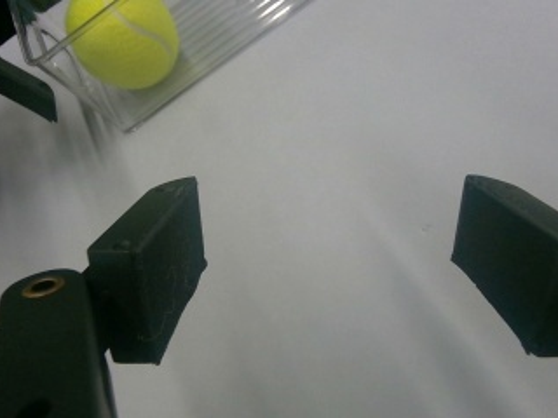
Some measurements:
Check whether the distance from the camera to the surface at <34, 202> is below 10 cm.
No.
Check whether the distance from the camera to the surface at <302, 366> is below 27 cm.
Yes.
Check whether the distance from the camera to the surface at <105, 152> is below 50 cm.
Yes.
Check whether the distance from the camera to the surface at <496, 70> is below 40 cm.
Yes.
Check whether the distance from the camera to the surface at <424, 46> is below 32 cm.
Yes.
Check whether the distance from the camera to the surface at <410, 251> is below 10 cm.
No.
